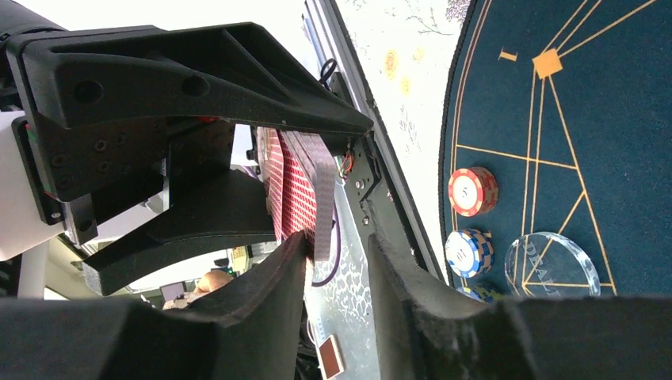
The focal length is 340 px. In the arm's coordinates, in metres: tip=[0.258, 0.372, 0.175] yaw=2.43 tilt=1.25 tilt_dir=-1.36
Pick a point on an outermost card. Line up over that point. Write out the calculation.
Outermost card: pixel (321, 194)
Going straight down, the gripper lands at: (584, 195)
Offset right in the image ≈ 0.009 m (measured in the arm's xy plane; from this camera angle, the point appears left of the landing spot)
Offset up in the image ≈ 0.021 m
Image right, in the arm's axes = (cos(yaw), sin(yaw)) = (cos(2.43), sin(2.43)) = (-0.757, 0.653)
Image up, in the arm's axes = (-sin(yaw), cos(yaw)) = (-0.653, -0.757)
Move = offset right × image right + offset up × image up = 0.009 × (-0.757, 0.653) + 0.021 × (-0.653, -0.757) = (-0.021, -0.010) m
Target = tip + move = (0.258, 0.372) + (-0.021, -0.010) = (0.237, 0.362) m
Length of the move = √((-0.021)² + (-0.010)²) = 0.023 m
Already lined up (within 0.02 m)? 0.023 ≥ 0.02, so no
